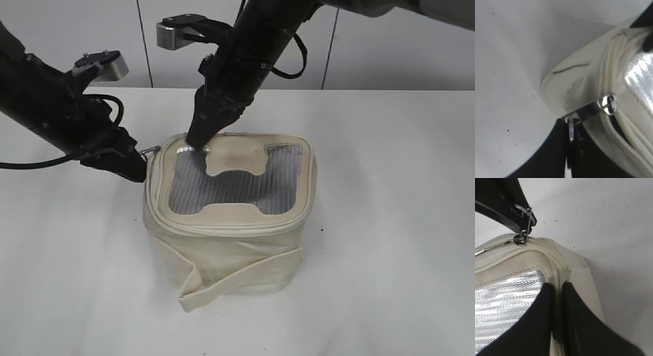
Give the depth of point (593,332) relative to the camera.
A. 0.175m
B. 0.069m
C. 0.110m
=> B
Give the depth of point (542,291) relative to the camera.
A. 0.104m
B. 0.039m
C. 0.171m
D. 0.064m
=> A
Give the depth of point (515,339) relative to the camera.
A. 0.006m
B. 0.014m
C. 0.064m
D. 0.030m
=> C
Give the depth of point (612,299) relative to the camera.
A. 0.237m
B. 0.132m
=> A
